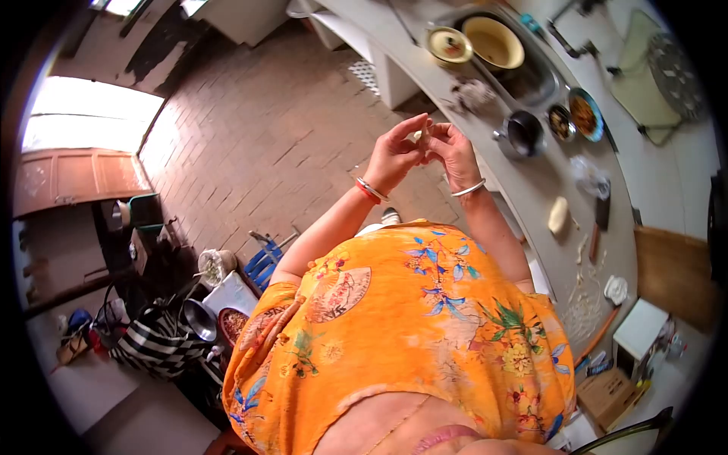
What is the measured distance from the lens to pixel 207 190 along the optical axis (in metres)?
1.54

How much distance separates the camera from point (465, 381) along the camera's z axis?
15.7 cm

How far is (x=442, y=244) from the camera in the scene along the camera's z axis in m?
0.28

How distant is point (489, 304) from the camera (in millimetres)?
217

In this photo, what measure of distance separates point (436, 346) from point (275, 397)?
0.15 m

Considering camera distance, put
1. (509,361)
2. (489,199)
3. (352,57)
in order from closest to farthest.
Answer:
(509,361) → (489,199) → (352,57)

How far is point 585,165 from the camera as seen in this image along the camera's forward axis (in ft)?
1.54

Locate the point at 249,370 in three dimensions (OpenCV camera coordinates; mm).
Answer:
(-122, 142, 179)

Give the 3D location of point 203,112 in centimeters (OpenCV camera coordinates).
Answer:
(-148.8, -103.5, 148.3)

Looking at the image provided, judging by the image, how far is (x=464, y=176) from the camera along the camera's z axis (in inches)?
13.02

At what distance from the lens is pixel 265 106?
136.8 centimetres

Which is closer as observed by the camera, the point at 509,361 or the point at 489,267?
the point at 509,361

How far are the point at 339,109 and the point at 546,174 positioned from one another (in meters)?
1.21

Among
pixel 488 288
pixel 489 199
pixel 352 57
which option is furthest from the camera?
pixel 352 57

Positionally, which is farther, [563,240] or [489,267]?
[563,240]

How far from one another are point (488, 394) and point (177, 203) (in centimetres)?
245.3

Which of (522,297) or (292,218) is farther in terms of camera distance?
(292,218)

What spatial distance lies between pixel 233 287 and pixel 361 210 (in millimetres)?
1088

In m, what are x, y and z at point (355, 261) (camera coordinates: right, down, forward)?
(-0.018, 0.037, 0.264)

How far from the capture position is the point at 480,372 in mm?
160

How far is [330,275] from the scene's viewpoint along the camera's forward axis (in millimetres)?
257

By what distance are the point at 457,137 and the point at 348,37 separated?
0.78m

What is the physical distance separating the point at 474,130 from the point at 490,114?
2.92 inches
